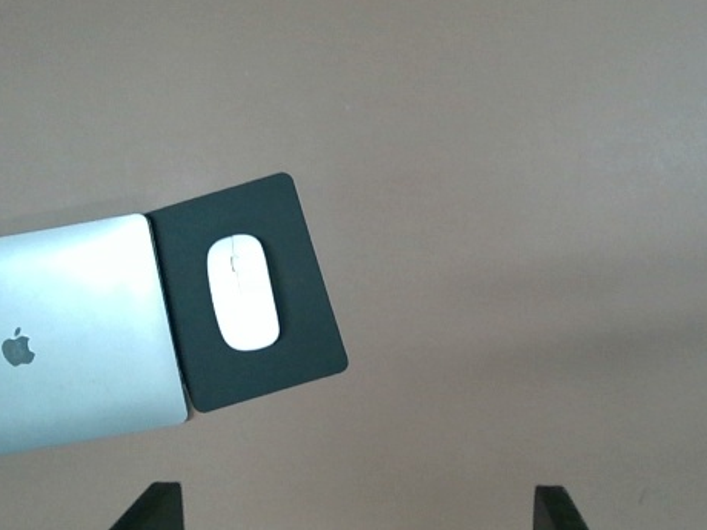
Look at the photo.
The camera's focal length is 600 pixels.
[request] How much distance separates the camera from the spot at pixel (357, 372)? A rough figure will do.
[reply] About 0.60m
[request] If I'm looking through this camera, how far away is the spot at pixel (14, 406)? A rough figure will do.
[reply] About 0.60m
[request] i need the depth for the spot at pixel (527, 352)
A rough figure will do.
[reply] About 0.59m
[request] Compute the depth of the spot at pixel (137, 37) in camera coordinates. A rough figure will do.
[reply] About 0.60m
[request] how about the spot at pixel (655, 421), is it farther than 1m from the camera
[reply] No
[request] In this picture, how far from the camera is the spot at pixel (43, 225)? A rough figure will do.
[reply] About 0.60m
